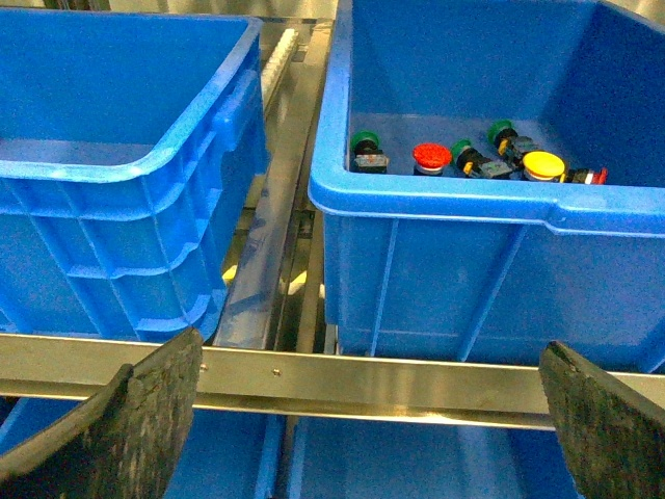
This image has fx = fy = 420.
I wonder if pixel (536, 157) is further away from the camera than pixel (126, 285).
Yes
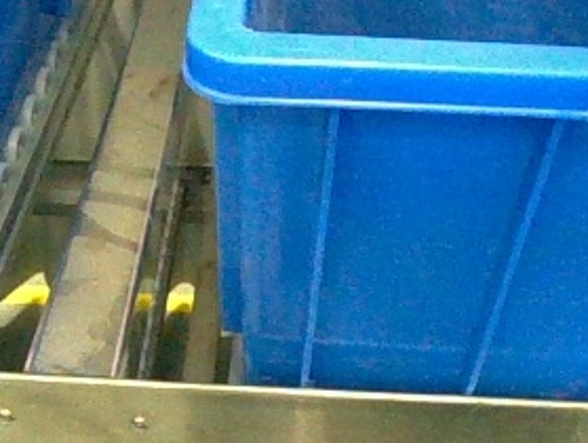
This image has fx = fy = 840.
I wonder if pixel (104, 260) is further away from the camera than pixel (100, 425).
Yes
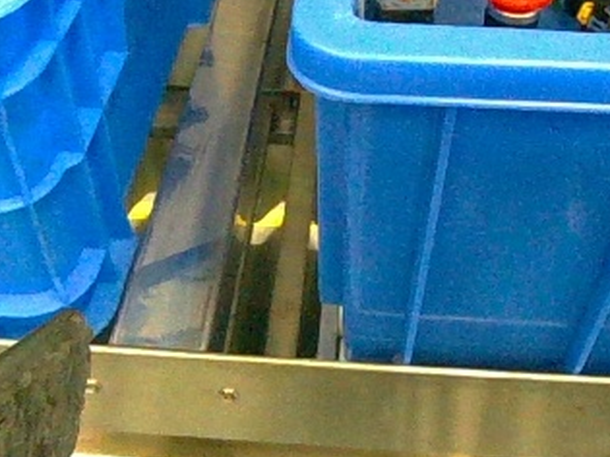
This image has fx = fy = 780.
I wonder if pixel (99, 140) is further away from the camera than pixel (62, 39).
Yes
